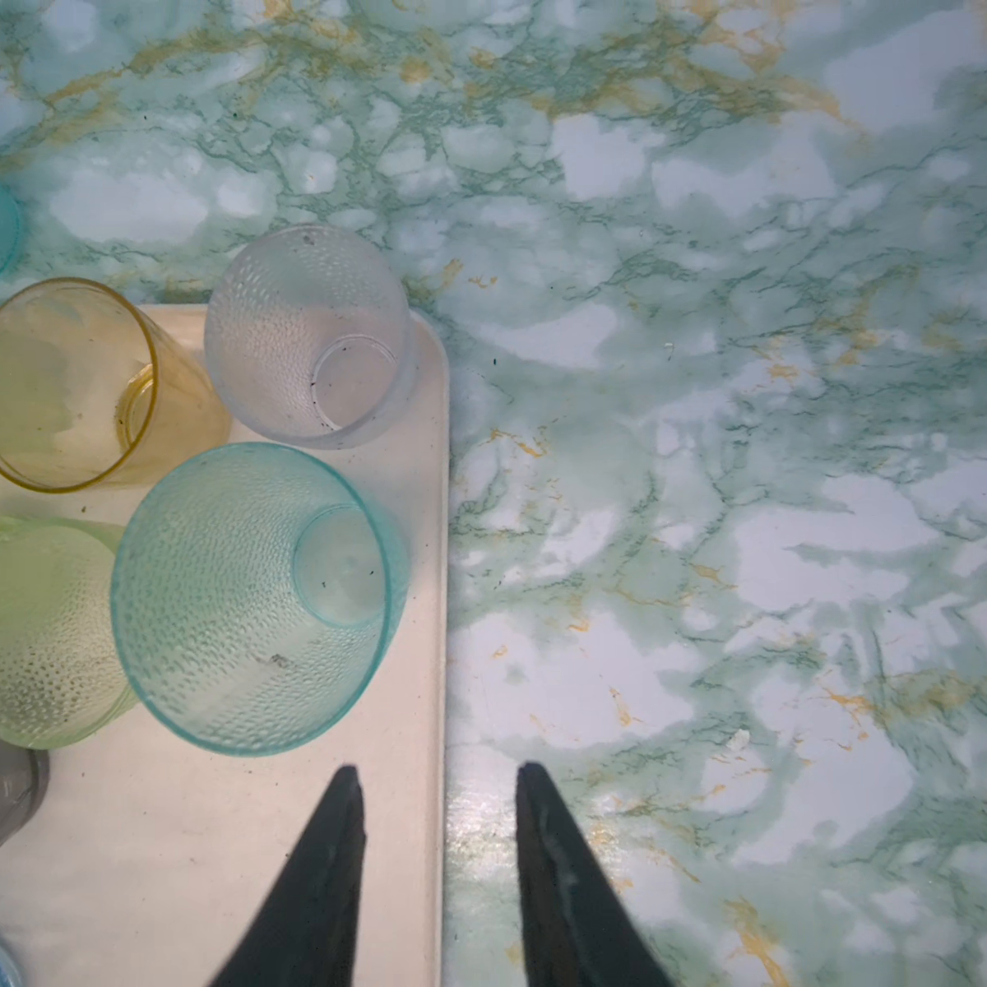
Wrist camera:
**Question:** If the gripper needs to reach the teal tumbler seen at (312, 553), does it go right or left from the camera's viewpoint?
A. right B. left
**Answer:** B. left

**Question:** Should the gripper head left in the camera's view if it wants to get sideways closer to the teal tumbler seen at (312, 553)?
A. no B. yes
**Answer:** B. yes

